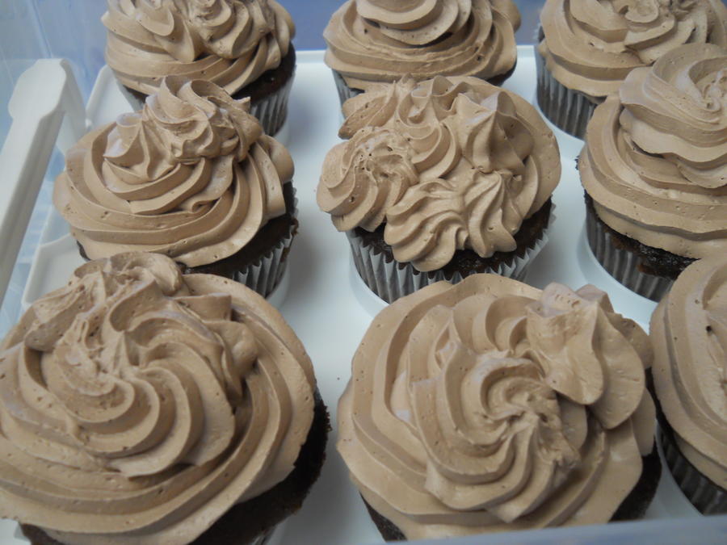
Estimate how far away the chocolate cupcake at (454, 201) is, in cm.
24.3
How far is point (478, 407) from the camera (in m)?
0.154
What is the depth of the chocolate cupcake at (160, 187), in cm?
23.5
